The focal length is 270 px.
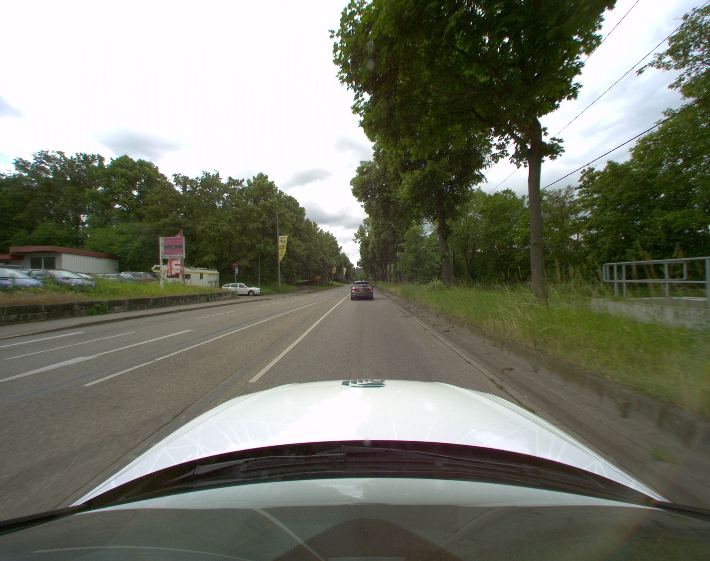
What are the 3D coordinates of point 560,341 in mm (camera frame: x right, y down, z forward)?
(2966, 921, 3930)

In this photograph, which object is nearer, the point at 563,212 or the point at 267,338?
the point at 267,338

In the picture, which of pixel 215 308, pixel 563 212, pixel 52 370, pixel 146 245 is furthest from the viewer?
pixel 146 245

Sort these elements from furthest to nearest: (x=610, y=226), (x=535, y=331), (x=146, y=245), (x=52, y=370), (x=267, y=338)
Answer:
(x=146, y=245) → (x=610, y=226) → (x=267, y=338) → (x=52, y=370) → (x=535, y=331)

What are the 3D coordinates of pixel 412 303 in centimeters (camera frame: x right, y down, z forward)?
(274, 125, 1370)

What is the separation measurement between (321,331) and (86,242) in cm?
4042

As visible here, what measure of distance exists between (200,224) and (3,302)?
25.5 metres

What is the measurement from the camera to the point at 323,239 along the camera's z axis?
74.1 metres

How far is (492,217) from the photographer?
3275 centimetres

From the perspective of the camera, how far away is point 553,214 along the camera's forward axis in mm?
23171

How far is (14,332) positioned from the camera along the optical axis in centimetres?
844

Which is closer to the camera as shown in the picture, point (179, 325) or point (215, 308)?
point (179, 325)

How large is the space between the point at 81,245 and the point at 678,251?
58468mm

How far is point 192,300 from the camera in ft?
61.4

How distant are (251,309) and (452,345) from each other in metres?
12.3

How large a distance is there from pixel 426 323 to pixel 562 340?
16.9ft

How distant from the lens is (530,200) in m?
7.21

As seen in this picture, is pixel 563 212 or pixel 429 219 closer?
pixel 429 219

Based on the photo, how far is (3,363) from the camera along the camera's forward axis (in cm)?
527

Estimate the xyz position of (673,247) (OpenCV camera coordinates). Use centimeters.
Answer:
(1840, -184, 1560)

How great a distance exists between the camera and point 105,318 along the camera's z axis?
1127 cm

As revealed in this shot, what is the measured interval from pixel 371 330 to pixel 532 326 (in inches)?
179

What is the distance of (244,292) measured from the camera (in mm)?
30758
